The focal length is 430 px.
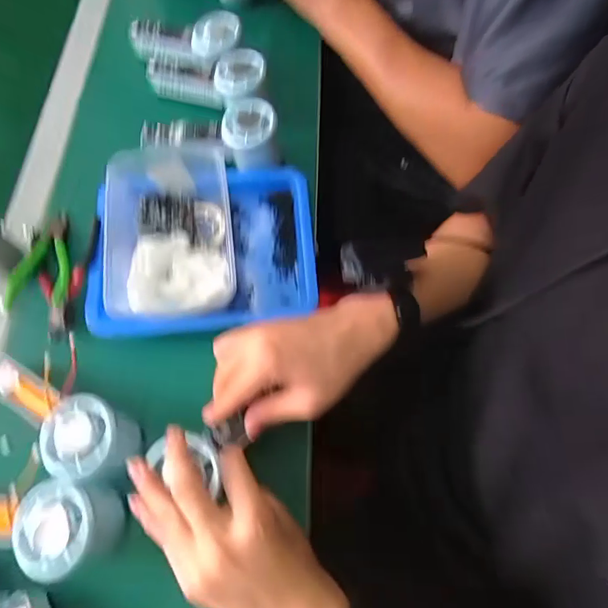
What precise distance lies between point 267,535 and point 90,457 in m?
0.147

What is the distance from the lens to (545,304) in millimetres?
270

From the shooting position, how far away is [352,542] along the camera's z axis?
1.475ft

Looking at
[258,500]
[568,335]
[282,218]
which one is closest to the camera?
[568,335]

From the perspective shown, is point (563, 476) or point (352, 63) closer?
point (563, 476)

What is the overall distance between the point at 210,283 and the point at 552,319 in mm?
281

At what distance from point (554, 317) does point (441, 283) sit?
0.451ft

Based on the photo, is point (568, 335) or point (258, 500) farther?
point (258, 500)

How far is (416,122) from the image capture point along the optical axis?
1.539 feet

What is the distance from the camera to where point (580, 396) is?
241mm

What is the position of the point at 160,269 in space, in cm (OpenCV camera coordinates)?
(-13.9, -3.3, 41.4)

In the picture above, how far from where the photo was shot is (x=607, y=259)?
9.13 inches

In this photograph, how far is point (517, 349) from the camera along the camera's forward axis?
292mm

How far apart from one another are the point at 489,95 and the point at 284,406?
32.3 centimetres

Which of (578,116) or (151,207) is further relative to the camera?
(151,207)

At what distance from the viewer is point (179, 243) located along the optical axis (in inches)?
16.96

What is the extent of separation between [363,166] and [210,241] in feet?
1.142

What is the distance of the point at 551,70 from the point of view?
13.41 inches

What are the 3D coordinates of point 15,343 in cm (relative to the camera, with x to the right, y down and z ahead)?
(-30.2, 4.1, 44.8)

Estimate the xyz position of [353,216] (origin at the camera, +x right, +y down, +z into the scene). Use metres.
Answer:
(0.090, -0.158, 0.773)

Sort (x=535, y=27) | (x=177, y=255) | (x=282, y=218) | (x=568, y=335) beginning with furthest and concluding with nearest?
1. (x=282, y=218)
2. (x=177, y=255)
3. (x=535, y=27)
4. (x=568, y=335)

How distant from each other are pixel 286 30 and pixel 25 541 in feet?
1.901

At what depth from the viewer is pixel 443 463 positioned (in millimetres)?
481
